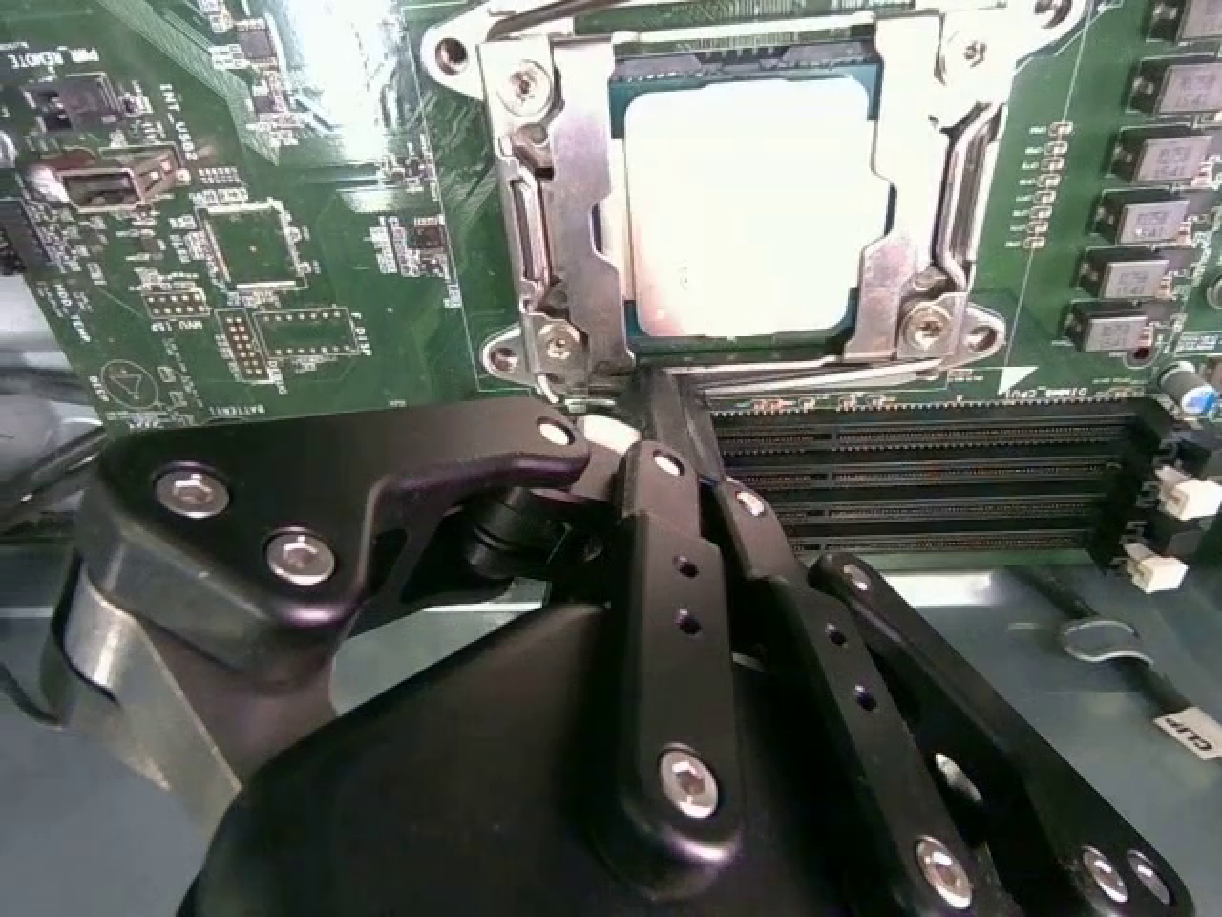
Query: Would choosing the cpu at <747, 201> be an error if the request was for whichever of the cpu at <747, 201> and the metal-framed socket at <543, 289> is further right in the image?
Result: No
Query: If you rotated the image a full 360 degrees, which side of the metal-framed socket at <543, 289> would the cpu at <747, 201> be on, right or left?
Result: Right
